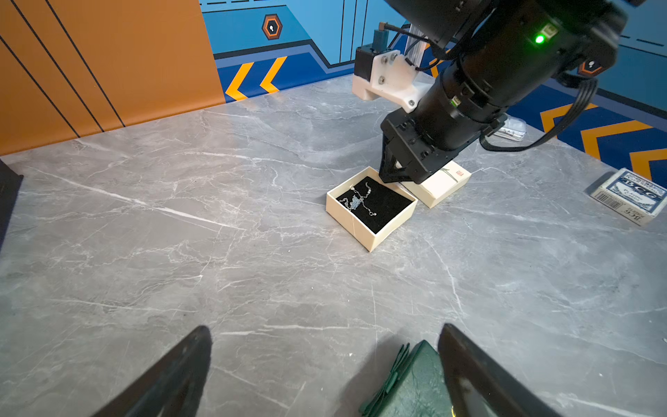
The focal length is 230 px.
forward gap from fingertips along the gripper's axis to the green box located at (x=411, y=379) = 40 mm.
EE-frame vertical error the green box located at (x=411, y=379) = Down by 104 mm.
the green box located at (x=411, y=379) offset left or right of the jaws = Right by 65 mm.
